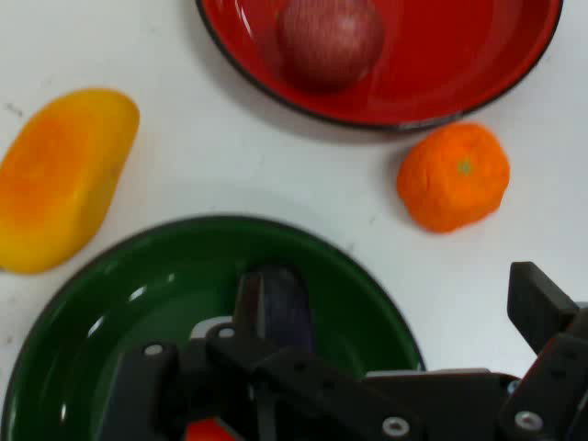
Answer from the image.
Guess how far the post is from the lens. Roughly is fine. not in the image
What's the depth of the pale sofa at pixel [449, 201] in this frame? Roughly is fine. no pale sofa in view
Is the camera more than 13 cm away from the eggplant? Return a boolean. true
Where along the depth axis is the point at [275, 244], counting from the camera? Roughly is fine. 31 cm
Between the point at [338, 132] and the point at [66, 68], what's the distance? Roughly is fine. 18 cm
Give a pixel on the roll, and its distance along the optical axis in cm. no roll visible
